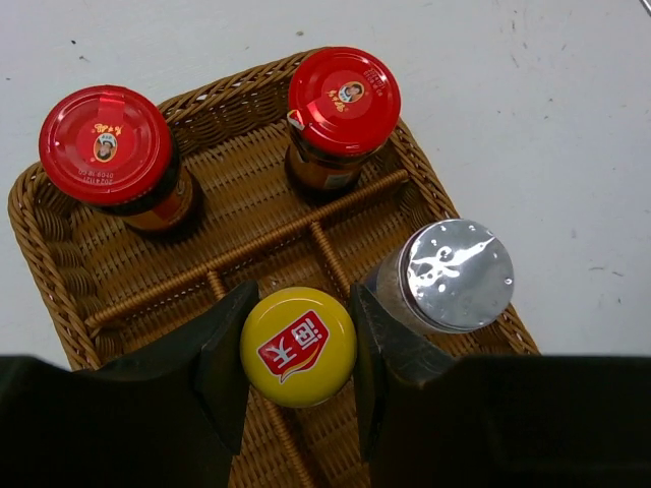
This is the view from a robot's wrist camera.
Checking the point at x=429, y=241 against the point at x=534, y=231, the farther from the camera turns out to be the point at x=534, y=231.
The vector from the point at x=551, y=275 to the point at x=360, y=383 has a length of 0.35 m.
From the camera's viewpoint, the closer of the point at x=108, y=71 and the point at x=390, y=267 is the point at x=390, y=267.
Between the point at x=427, y=323 and the point at x=360, y=383, the one closer to the camera is the point at x=360, y=383.
The point at x=551, y=275 is at a depth of 0.38 m.
The straight-line distance between the point at x=429, y=241 and the point at x=390, y=267 is 0.03 m.
